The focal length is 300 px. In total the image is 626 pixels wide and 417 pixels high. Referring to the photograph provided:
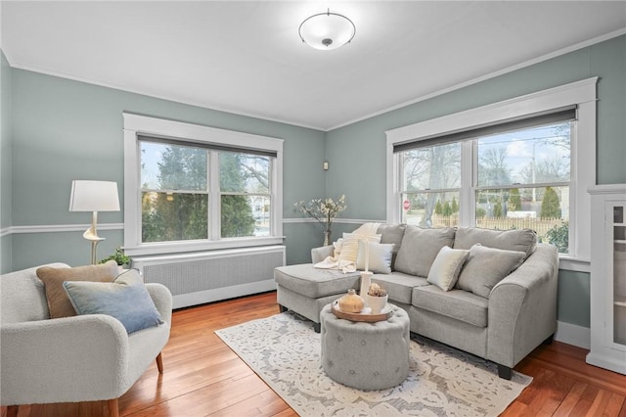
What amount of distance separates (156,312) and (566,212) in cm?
352

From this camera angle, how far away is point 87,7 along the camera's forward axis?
209 centimetres

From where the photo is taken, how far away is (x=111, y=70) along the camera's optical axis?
120 inches

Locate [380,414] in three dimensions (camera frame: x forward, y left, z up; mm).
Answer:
(1758, -388, -1192)

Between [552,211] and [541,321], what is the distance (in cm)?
108

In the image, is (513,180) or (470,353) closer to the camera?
(470,353)

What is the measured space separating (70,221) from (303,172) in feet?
10.3

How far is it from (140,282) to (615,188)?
137 inches

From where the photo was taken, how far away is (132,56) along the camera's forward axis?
9.07 feet

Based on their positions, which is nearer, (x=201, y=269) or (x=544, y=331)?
(x=544, y=331)

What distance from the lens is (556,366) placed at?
2.31 m

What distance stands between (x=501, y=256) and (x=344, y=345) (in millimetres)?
1486

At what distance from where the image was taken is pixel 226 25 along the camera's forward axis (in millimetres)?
2307

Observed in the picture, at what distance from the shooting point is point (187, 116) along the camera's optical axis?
3.94m

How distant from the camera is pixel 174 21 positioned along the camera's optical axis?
7.36 ft

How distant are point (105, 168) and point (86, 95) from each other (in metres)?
0.79

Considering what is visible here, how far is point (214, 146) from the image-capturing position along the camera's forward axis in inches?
163

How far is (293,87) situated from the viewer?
3502 mm

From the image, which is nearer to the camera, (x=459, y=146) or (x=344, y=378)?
(x=344, y=378)

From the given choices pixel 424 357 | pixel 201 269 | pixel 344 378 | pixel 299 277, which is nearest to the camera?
pixel 344 378

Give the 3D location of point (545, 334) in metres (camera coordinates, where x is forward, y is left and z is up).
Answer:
(2.52, -1.92, -1.04)

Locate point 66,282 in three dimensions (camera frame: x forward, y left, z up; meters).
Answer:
(1.79, 1.46, -0.44)

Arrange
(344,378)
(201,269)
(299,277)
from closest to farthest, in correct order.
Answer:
(344,378), (299,277), (201,269)
